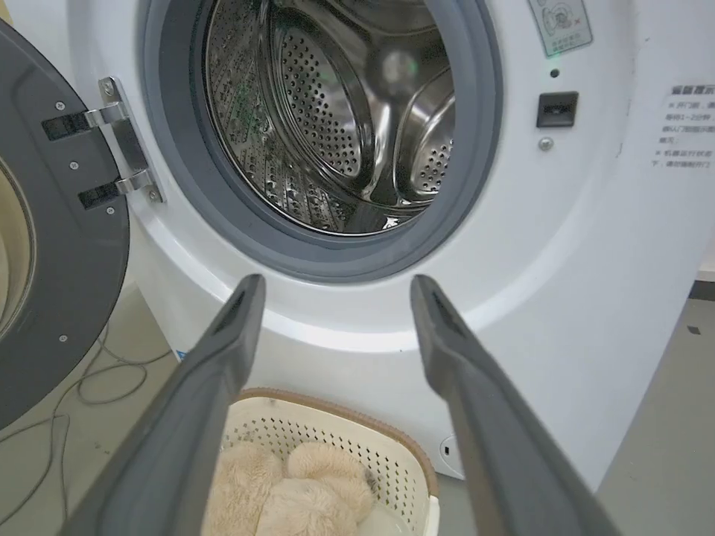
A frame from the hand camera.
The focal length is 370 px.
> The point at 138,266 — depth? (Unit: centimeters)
49.0 centimeters.
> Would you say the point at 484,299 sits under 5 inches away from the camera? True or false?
False.
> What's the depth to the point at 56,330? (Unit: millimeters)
368 millimeters.
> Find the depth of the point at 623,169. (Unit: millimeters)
231 millimeters.
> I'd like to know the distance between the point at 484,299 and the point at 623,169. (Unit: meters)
0.146 meters.
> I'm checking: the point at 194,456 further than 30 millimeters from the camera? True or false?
True.
